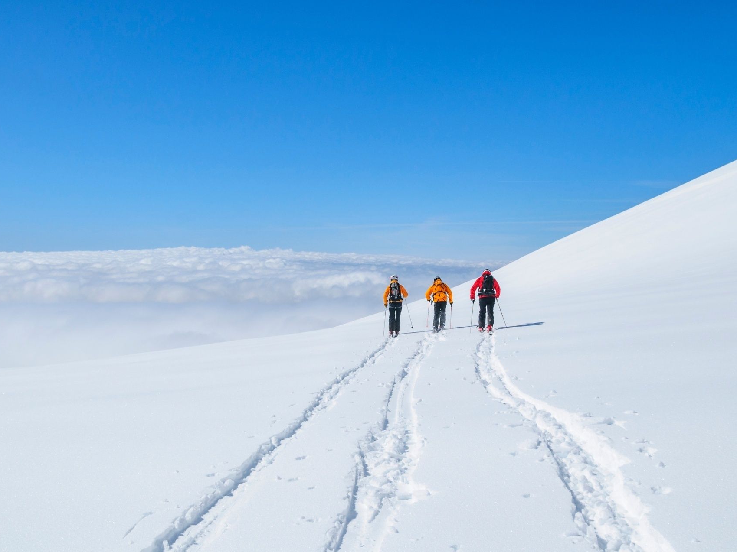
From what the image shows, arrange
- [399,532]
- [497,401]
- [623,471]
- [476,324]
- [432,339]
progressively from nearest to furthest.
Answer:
[399,532]
[623,471]
[497,401]
[432,339]
[476,324]

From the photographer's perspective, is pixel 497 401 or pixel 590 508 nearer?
pixel 590 508

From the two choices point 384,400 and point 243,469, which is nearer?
point 243,469

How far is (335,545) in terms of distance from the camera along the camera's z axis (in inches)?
132

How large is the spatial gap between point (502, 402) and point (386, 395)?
5.98ft

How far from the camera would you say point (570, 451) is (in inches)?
185

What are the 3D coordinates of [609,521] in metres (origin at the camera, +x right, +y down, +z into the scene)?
(1.81, 1.84, 3.44)

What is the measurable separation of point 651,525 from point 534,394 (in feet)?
11.4

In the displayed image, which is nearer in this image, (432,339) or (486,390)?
(486,390)

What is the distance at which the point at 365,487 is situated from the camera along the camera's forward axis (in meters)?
4.23

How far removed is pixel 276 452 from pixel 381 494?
155 centimetres

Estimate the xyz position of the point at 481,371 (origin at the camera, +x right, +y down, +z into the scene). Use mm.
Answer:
(2127, 1807, 8682)

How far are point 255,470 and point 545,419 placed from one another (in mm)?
3435

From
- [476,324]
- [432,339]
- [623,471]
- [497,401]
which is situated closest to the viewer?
[623,471]

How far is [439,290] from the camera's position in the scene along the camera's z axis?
1615cm

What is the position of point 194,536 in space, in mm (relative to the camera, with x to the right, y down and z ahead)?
(-1340, 2020, 3614)

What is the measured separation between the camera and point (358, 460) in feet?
15.8

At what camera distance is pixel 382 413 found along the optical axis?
643 centimetres

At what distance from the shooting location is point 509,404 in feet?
21.1

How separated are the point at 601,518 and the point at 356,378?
5600mm

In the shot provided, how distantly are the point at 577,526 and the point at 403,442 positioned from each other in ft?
7.21

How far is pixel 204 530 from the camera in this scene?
3675 mm

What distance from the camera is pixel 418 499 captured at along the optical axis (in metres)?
3.94
